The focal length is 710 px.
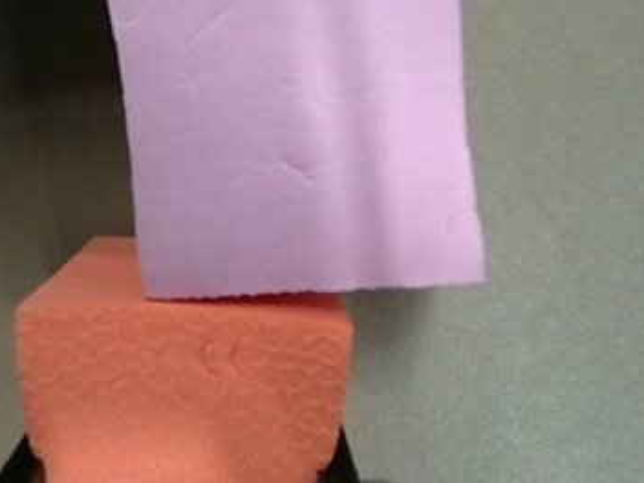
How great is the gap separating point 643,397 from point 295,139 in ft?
0.393

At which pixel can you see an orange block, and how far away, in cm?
(183,440), 12.6 cm

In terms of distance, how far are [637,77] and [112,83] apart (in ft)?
0.411

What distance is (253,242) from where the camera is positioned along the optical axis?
0.120 m

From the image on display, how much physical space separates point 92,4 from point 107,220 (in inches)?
2.19

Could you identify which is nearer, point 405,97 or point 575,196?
point 405,97

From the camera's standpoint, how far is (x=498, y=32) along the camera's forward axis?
168mm

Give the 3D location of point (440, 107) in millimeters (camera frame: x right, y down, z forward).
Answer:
(19, -22, 115)

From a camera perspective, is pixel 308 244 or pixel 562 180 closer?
pixel 308 244

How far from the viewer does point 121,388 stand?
0.122m

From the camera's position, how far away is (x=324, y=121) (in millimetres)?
116

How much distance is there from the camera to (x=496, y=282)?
180mm

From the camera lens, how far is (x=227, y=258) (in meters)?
0.120

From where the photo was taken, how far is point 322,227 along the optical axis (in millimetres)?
119

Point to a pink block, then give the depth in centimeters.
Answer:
[295,107], 11.5 centimeters

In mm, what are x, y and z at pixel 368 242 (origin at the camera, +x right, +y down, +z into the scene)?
(7, 0, 120)

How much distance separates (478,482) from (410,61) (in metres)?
0.122

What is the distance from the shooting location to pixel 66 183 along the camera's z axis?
180mm
